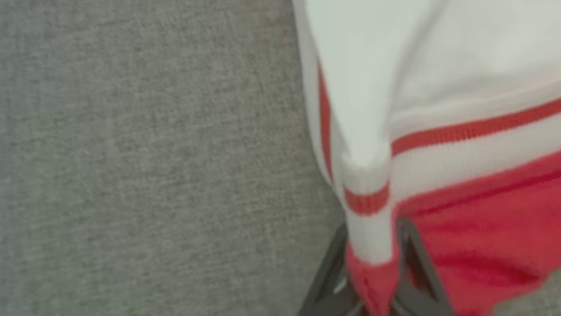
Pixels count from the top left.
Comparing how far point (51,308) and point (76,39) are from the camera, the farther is point (76,39).
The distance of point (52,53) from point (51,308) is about 6 centimetres.
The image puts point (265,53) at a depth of 12 centimetres.
